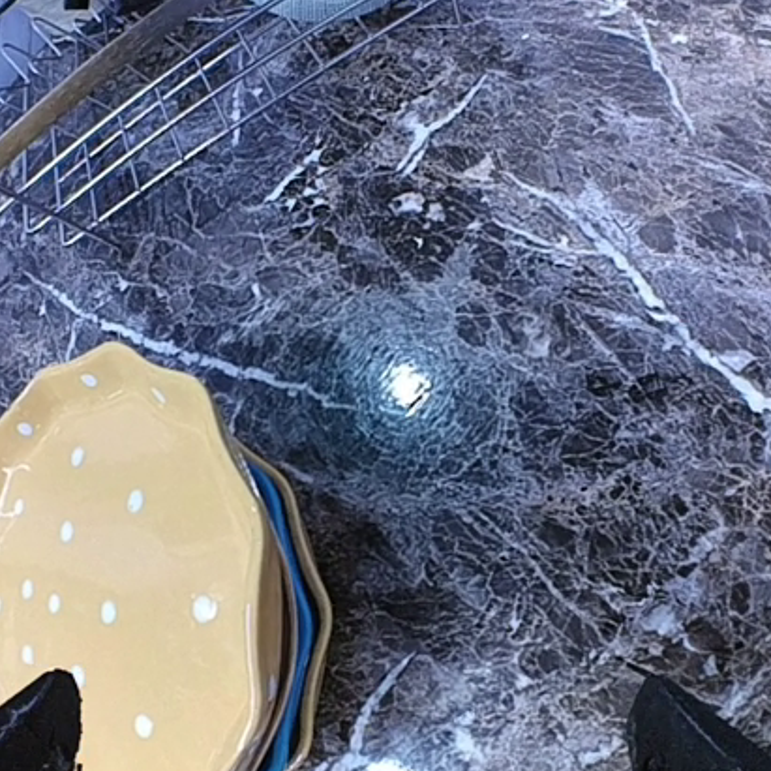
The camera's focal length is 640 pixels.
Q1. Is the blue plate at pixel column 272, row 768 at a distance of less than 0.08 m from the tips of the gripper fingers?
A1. no

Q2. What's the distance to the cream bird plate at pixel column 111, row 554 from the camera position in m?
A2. 0.210 m

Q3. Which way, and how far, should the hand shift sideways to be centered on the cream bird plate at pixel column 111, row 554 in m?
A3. 0.086 m left

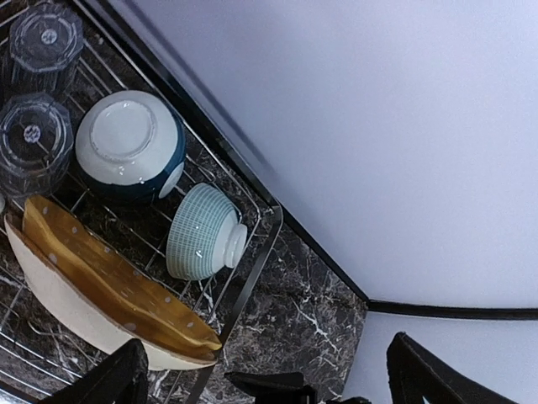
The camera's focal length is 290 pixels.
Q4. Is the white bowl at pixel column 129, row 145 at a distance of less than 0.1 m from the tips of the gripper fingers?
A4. no

